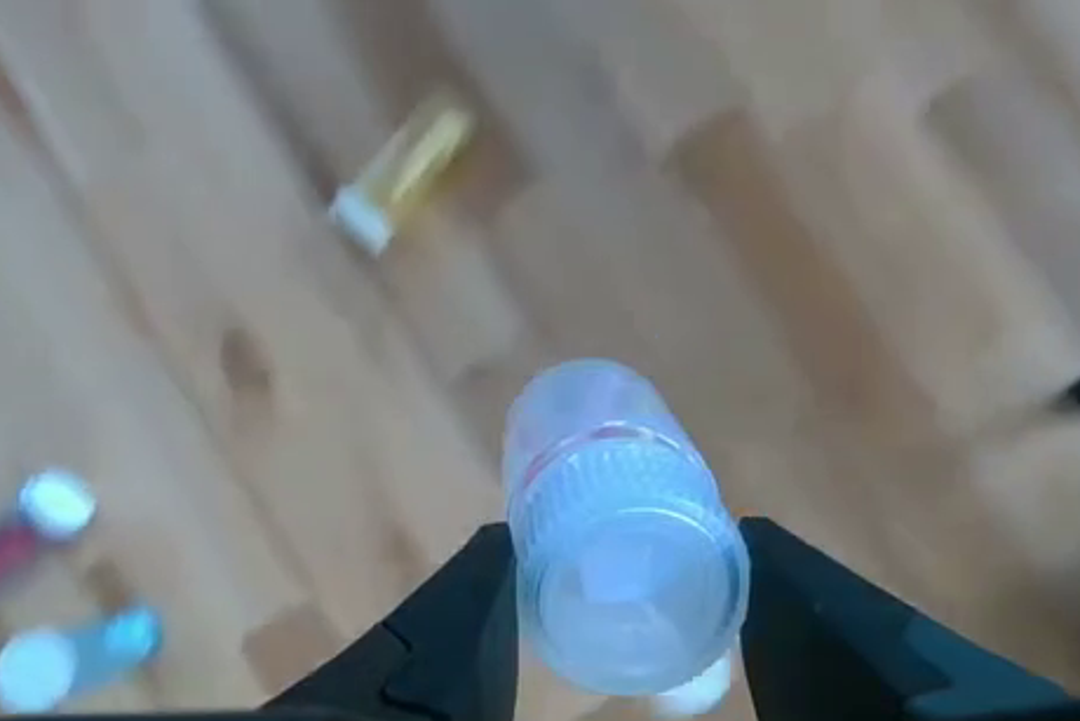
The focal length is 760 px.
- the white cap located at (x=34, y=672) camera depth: 10.6 inches.
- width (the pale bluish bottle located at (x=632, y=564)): 1.1 inches.
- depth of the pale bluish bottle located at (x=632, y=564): 3.6 inches.
